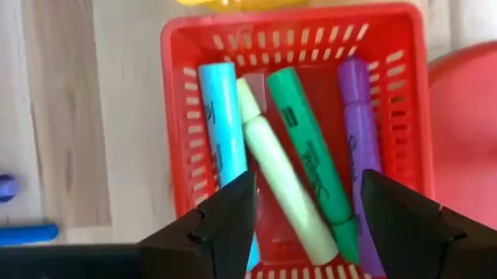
the light blue marker at x=220, y=123 range from camera: 148 millimetres
in-hand camera vertical offset from the gripper axis to the light blue marker at x=220, y=123: Up 7 millimetres
distance, fingertips to the red bin at x=288, y=15: 70 millimetres
sideways offset of the light blue marker at x=220, y=123 from fingertips: Left 44 millimetres
